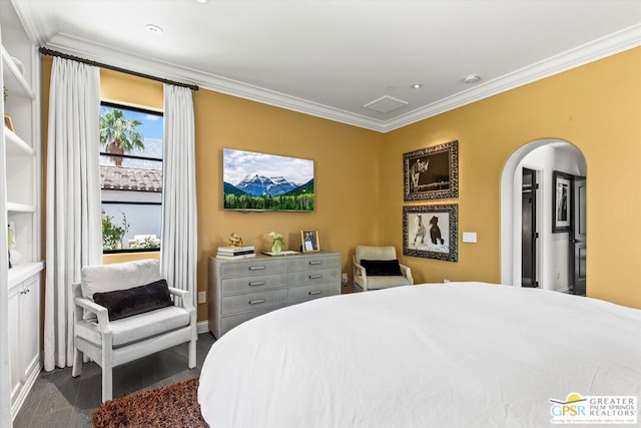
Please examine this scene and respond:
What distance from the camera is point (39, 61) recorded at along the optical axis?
268 cm

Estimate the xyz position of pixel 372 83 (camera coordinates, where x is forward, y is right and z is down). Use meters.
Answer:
(3.62, 0.59, -1.48)

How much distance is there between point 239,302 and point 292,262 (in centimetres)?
71

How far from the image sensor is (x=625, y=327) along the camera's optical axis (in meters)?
1.43

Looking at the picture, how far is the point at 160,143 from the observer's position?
3355 millimetres

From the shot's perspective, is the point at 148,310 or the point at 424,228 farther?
the point at 424,228

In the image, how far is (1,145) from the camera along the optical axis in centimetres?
130

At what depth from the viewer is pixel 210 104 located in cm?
356

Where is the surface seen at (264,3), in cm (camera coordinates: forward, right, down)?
(231, -40, -152)

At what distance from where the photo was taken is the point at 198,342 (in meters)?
3.24

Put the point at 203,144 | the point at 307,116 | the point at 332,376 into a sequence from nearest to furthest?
1. the point at 332,376
2. the point at 203,144
3. the point at 307,116

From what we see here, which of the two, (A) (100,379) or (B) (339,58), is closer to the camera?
(A) (100,379)

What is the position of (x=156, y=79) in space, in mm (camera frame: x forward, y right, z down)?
(3184, -1638, -1343)

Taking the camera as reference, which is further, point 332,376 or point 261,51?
point 261,51

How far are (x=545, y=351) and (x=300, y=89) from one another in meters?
3.48

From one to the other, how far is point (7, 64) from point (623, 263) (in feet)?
16.1

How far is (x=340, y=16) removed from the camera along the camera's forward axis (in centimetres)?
245

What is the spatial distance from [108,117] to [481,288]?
142 inches

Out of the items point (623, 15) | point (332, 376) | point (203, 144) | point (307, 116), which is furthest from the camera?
point (307, 116)

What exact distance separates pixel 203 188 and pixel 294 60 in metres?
1.66

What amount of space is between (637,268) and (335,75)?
3.23 m

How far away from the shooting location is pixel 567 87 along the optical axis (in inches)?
120

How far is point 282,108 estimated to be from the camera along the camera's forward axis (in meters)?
4.09
